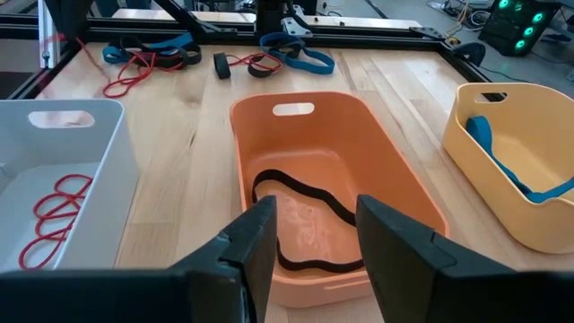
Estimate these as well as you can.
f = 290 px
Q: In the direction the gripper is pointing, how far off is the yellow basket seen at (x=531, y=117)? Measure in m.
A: about 0.282 meters
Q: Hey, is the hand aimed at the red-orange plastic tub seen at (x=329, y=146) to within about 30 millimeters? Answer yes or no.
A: no
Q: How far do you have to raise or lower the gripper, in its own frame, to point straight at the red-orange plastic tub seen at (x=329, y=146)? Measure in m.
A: down by 0.054 meters
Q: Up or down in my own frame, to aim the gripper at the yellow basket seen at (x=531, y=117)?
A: down
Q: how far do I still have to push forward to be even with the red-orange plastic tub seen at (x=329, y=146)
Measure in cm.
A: about 24.5 centimeters
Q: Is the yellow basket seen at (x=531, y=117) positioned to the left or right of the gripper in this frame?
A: right
